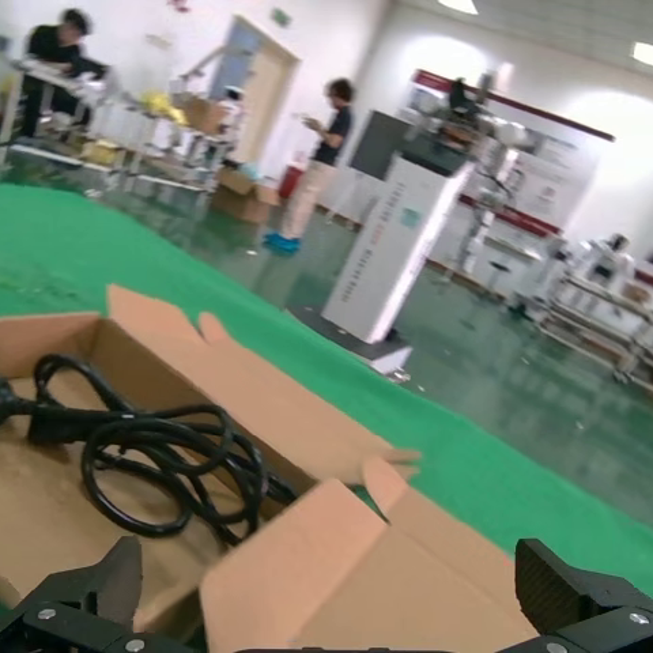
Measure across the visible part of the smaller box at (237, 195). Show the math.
Real size ~ 58.2 cm
Endpoints: (218, 187), (270, 208)
Size in pixels = sqrt((270 - 218)**2 + (208 - 187)**2) = 56 px
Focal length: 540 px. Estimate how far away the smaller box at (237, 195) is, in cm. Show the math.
Depth = focal length * real size / size in pixels = 540 * 58.2 / 56 = 561.2 cm
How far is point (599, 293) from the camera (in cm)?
582.7
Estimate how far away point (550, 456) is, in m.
2.998
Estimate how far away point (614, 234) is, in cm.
593.7
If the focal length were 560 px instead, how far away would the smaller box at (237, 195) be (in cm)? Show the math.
Depth = focal length * real size / size in pixels = 560 * 58.2 / 56 = 582.0 cm
